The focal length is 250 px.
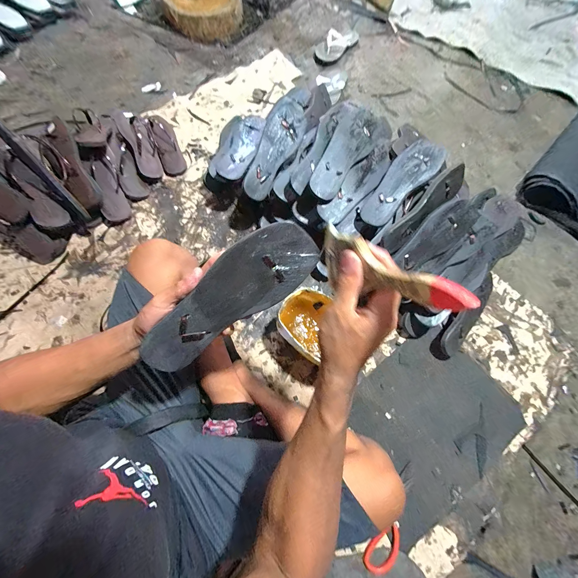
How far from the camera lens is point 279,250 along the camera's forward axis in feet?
0.992

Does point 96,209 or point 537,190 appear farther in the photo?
point 537,190

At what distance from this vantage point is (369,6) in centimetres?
113.3

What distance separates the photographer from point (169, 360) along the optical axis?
315mm

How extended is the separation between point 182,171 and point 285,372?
671 millimetres

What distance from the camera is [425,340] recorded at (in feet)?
2.112

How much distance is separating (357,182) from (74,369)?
617 mm

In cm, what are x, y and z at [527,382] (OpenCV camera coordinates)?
(57.1, 22.4, 60.8)

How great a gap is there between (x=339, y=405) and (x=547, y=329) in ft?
2.439

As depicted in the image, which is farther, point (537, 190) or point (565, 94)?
point (565, 94)

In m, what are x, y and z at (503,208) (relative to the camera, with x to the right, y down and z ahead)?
(0.618, -0.233, 0.731)

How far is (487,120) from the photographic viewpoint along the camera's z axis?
0.954 m

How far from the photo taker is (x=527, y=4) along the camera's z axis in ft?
3.824

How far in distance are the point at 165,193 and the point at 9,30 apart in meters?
1.054

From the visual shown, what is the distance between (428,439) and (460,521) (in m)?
0.144

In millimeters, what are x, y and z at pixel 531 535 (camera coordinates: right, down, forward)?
(497, 505, 520)

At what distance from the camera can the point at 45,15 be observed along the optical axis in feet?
3.302

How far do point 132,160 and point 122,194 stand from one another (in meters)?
0.125

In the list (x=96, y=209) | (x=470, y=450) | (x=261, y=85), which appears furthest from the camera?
(x=261, y=85)

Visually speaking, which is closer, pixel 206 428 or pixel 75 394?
pixel 75 394

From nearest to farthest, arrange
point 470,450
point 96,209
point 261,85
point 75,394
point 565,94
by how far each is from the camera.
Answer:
point 75,394, point 470,450, point 96,209, point 261,85, point 565,94

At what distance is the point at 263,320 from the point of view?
0.649m

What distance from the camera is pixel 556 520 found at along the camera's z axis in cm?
53.3
